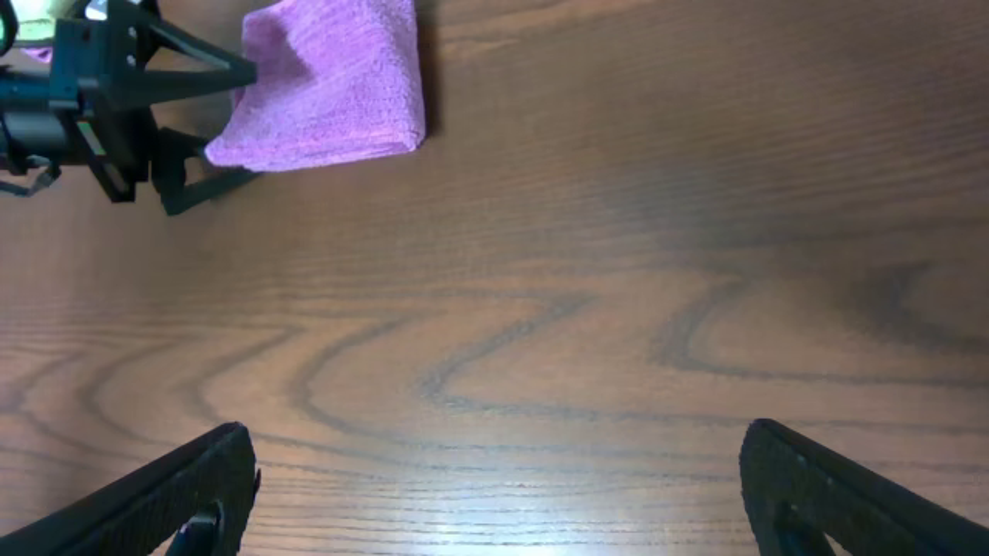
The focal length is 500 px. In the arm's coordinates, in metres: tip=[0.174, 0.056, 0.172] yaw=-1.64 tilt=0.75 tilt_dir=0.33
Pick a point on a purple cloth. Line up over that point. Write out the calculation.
Purple cloth: at (328, 110)
Going straight down, the gripper lands at: (610, 424)
Gap right in the image ~ -0.165 m
Gap up in the image ~ 0.195 m
Image right, in the arm's axes = (cos(yaw), sin(yaw)) = (cos(-1.64), sin(-1.64)) = (-0.069, -0.998)
Image up, in the arm's axes = (-sin(yaw), cos(yaw)) = (0.998, -0.069)
Move = gap right * image right + gap up * image up = -0.165 * (-0.069, -0.998) + 0.195 * (0.998, -0.069) = (0.206, 0.151) m
New position = tip + move = (0.174, 0.056) + (0.206, 0.151) = (0.380, 0.207) m
Distance to move = sqrt(0.206**2 + 0.151**2) = 0.255 m
Already lined up (within 0.02 m)? 0.255 >= 0.02, so no
